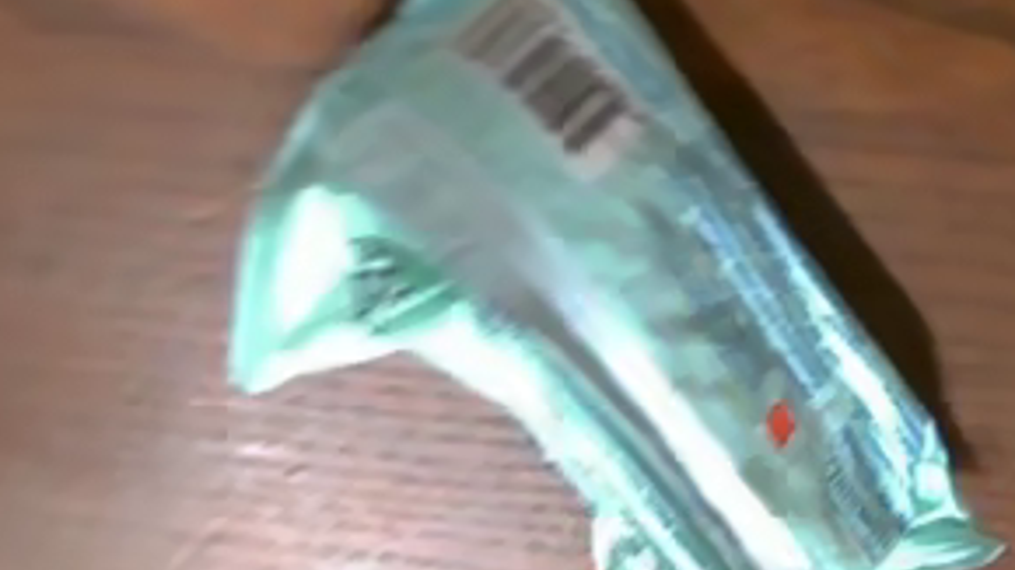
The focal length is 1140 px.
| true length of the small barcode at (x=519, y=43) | 2.5 cm. |
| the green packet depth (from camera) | 14.2 cm. |
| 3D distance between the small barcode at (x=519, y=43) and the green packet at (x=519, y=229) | 2.5 cm. |
